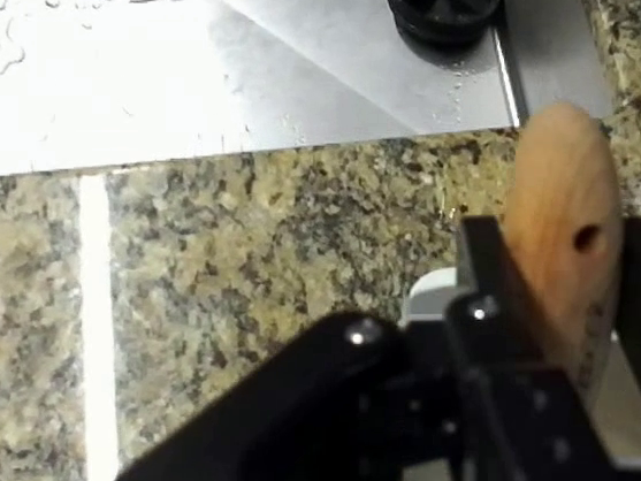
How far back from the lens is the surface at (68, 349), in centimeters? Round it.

39

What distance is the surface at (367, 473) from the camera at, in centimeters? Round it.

13

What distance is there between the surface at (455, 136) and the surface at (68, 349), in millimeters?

210

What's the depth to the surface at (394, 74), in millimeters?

624

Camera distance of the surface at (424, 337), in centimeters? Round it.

13

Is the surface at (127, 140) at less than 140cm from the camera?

yes

